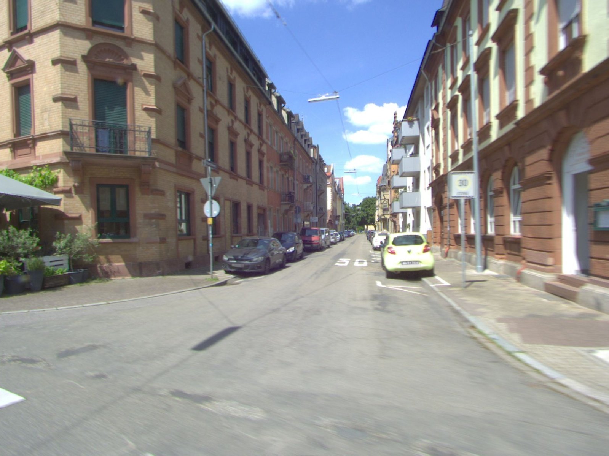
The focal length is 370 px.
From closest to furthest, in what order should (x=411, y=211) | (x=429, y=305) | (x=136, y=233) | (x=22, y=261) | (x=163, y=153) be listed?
(x=429, y=305) → (x=22, y=261) → (x=136, y=233) → (x=163, y=153) → (x=411, y=211)

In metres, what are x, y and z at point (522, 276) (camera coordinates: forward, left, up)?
(9.92, -5.82, -1.26)

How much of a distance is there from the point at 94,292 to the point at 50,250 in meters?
2.25

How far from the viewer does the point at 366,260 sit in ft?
65.6

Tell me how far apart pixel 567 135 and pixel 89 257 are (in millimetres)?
13695

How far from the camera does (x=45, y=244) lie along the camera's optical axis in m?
12.7

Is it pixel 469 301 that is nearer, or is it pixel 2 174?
pixel 469 301

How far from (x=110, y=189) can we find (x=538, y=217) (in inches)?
531

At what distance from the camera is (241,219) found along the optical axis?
23.0m

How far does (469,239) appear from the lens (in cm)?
1665

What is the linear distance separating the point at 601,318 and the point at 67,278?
43.2 ft

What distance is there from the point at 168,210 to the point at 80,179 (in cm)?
303

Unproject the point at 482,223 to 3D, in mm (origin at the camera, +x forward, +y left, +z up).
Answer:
(14578, -6972, 173)

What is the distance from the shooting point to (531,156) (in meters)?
9.61

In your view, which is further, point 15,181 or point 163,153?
point 163,153

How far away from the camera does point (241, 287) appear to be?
1129cm

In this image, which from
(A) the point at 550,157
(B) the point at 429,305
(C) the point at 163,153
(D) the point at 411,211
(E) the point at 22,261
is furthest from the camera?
(D) the point at 411,211

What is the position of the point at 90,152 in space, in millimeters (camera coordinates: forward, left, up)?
(12595, 7194, 2448)

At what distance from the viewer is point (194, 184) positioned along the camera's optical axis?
649 inches

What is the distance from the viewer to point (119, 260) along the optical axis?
12.9 meters

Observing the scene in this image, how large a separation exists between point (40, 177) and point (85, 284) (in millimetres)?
3947

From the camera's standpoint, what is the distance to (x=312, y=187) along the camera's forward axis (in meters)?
48.8
